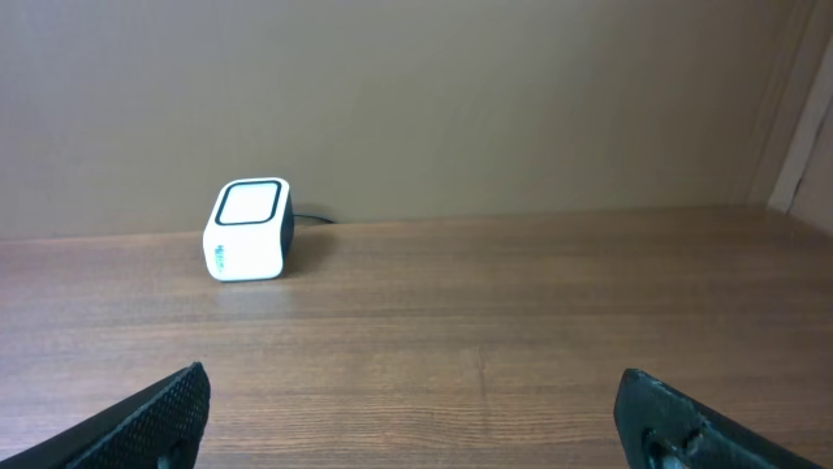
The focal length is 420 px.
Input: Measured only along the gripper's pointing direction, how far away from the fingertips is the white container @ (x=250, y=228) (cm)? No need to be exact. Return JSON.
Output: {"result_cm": 37}
